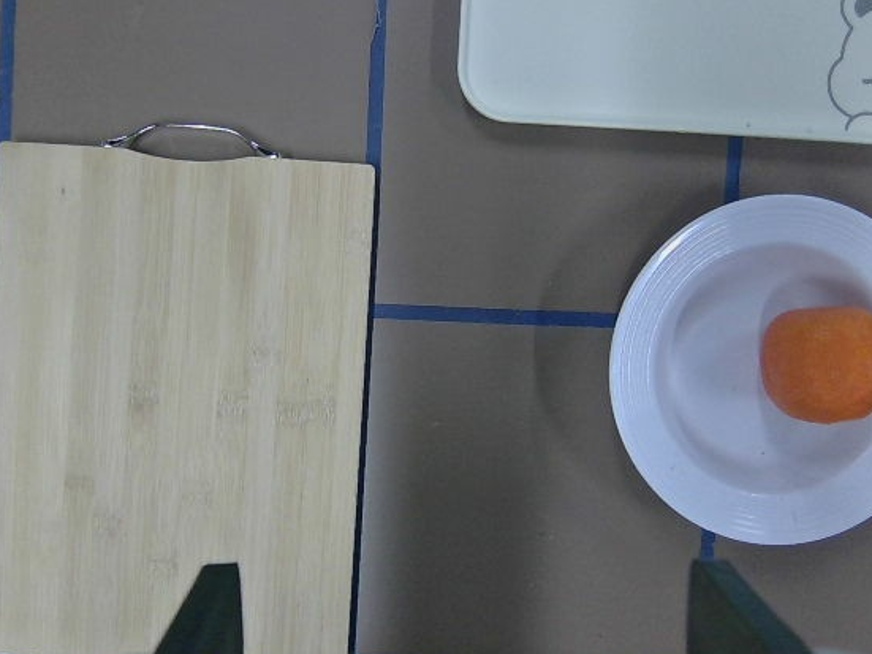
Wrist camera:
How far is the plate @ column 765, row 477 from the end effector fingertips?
My estimate: 0.394 metres.
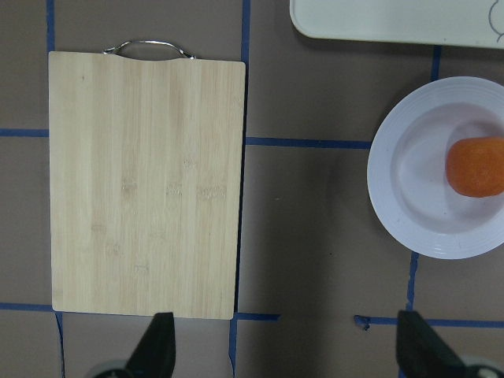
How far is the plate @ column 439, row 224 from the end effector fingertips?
My estimate: 0.383 metres.
